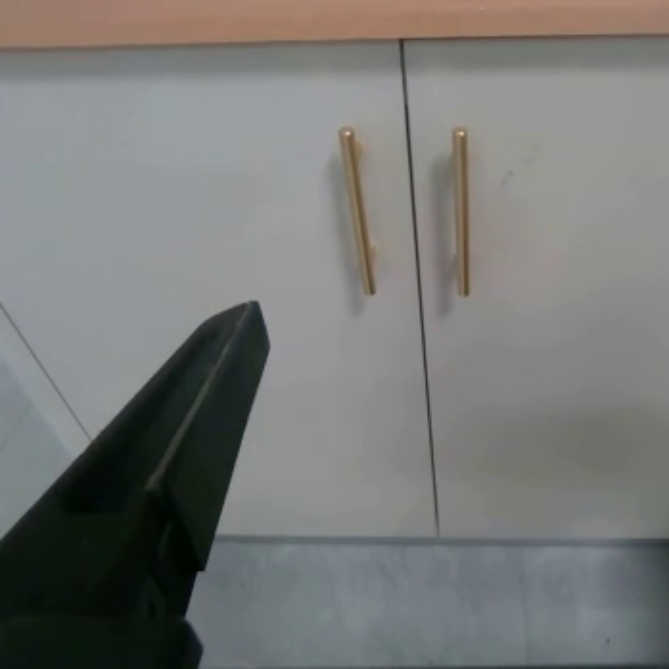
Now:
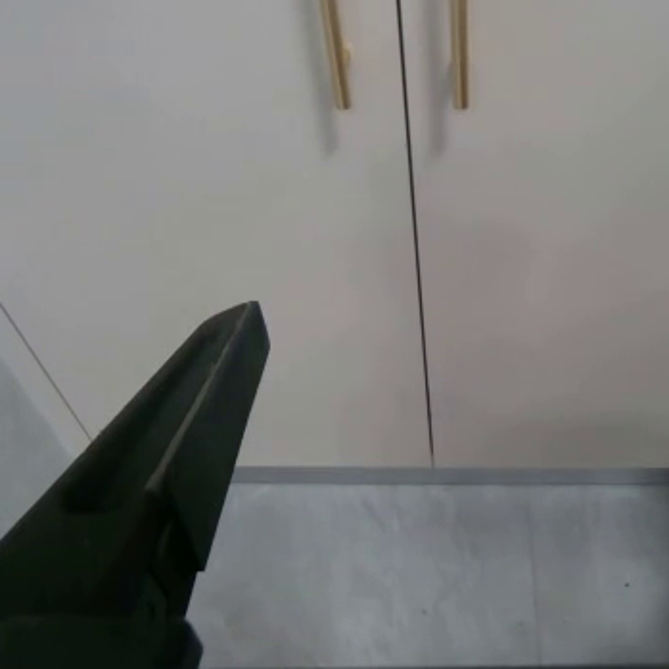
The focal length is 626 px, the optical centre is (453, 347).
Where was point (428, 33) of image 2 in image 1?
[438, 236]
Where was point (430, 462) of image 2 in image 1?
[435, 530]
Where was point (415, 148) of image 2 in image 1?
[426, 311]
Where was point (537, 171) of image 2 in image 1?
[527, 326]
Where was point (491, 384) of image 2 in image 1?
[489, 475]
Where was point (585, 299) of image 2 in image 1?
[568, 414]
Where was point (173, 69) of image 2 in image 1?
[231, 259]
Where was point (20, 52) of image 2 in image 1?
[109, 248]
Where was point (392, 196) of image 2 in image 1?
[406, 343]
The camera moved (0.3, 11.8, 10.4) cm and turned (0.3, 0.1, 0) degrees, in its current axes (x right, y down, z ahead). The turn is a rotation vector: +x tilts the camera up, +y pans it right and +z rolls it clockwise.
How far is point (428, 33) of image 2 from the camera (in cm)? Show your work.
Match in image 1: (438, 236)
Lens distortion: small
With the camera's turn undone = (438, 236) rotated by (-0.3, -0.1, 0) degrees = (437, 239)
Disparity in y = 239 - 33 = 206 px
Pixels from centre = 239 - 347 = -108 px
Depth = (focal length * move down - pixels from centre * move ahead) / disparity = (626 * 11.8 - (-108) * 10.4) / 206 = (7386.8 - (-1123.2)) / 206 = 8510 / 206 = 41.3 cm
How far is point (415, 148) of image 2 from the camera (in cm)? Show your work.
Match in image 1: (426, 311)
Lens distortion: small
With the camera's turn undone = (426, 311) rotated by (-0.3, -0.1, 0) degrees = (425, 314)
Disparity in y = 314 - 148 = 166 px
Pixels from centre = 314 - 347 = -33 px
Depth = (focal length * move down - pixels from centre * move ahead) / disparity = (626 * 11.8 - (-33) * 10.4) / 166 = (7386.8 - (-343.2)) / 166 = 7730 / 166 = 46.6 cm
